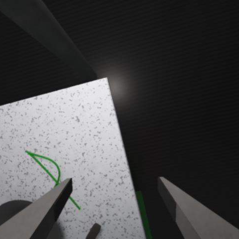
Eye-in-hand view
(1) Find which of pixel (41, 115) and pixel (20, 38) lies farther from the camera. Format: JSON
Solution: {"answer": "pixel (20, 38)"}
(2) Find which of pixel (182, 83) and the plug at (93, 231) lies farther from the camera. Format: JSON
Solution: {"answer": "pixel (182, 83)"}
(3) So how far is pixel (160, 45) from the plug at (93, 231) (millimeters)? Format: JSON
Solution: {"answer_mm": 1102}
(4) distance from camera to pixel (232, 219) (millimeters)? Format: JSON
Solution: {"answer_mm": 1043}
(5) What distance separates pixel (131, 143) from pixel (232, 219) (millimeters)? Format: JSON
Solution: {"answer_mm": 1048}
(6) please estimate depth for pixel (178, 234)
(Unit: millimeters) Format: JSON
Solution: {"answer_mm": 1066}
(7) Distance of pixel (160, 45) from the lens (millimeters)? Format: JSON
Solution: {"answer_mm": 927}
(8) the depth at pixel (131, 143) (millimeters)? Format: JSON
Solution: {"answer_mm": 1000}
